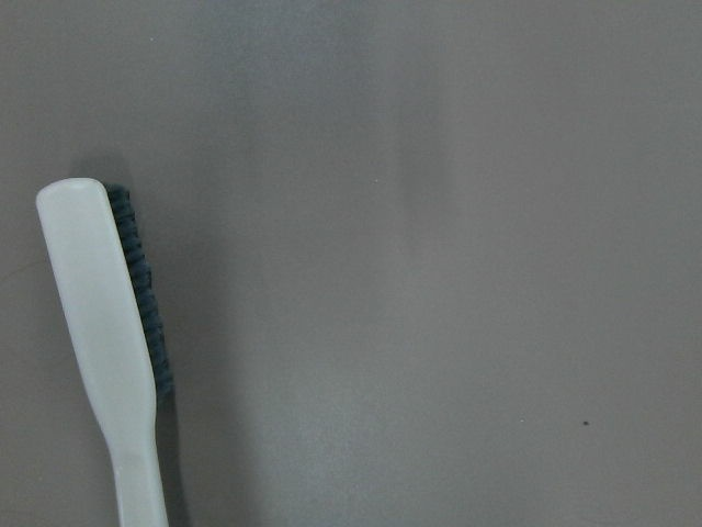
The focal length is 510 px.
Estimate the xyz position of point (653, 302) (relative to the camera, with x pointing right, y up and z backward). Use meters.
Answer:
(0.217, -0.029, -0.366)

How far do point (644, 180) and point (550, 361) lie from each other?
146 millimetres

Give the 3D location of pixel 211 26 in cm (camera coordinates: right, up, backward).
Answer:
(-9.4, 15.6, -33.6)

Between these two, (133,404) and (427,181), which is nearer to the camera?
(133,404)

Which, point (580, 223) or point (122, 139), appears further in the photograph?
point (580, 223)

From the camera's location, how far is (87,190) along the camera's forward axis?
28.4 centimetres

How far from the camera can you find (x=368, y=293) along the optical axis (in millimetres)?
349

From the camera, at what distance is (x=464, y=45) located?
0.350 m

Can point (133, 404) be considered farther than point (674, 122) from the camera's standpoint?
No

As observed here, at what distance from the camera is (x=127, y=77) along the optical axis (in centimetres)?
33.2

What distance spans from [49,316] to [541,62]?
1.232 feet

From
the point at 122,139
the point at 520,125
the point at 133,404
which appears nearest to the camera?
the point at 133,404

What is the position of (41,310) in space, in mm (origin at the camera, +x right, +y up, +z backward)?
(-204, -32, -332)

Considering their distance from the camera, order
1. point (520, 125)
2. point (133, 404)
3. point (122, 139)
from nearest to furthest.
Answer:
point (133, 404), point (122, 139), point (520, 125)

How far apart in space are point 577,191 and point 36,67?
1.225 feet

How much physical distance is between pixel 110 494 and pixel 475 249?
29.7 centimetres

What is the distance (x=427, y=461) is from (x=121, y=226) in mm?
257

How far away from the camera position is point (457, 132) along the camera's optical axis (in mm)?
351

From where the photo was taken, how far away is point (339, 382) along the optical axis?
1.143 feet

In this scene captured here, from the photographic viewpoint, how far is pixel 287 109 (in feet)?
1.120

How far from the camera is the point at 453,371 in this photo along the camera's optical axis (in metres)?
0.355

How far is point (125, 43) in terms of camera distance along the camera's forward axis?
0.332 m
